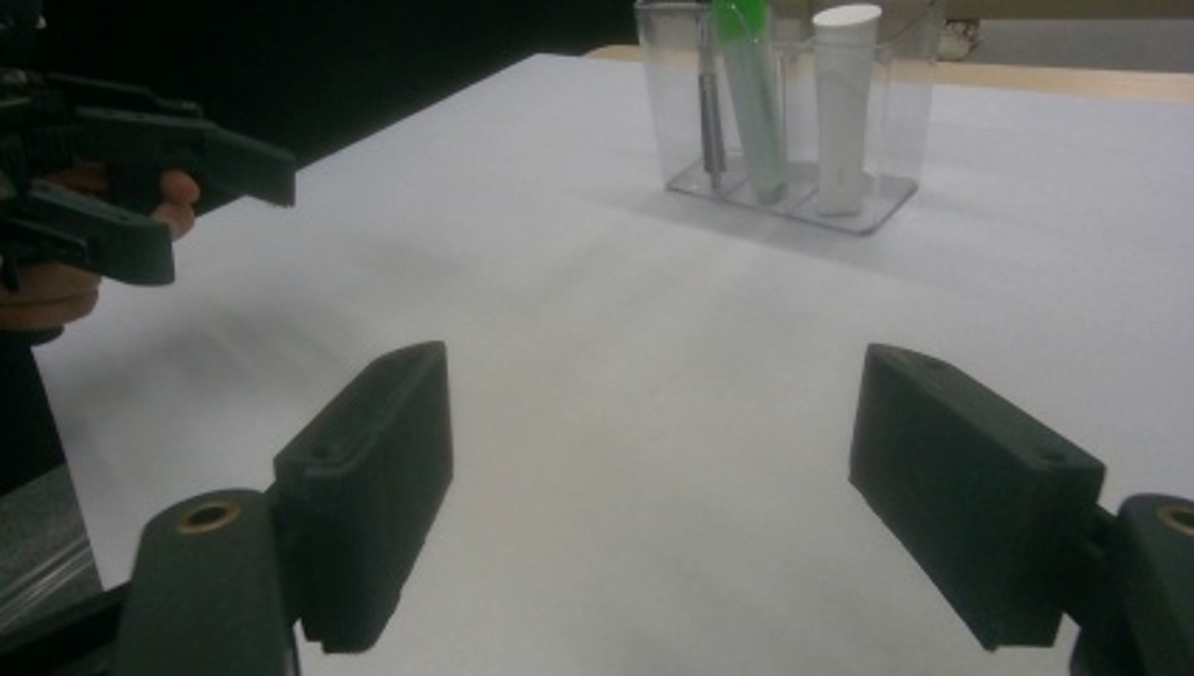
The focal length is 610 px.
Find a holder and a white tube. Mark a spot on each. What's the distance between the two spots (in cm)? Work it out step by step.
Holder: at (789, 88), depth ≈ 26.8 cm
White tube: at (843, 133), depth ≈ 26.3 cm
Offset across the image ≈ 3.0 cm
Depth offset = 26.8 − 26.3 = 0.5 cm
Total distance = √(offset across the image² + depth offset²) = √(3.0² + 0.5²) = 3.0 cm
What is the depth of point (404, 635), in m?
0.182
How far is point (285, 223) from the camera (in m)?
0.436
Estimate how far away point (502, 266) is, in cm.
33.3
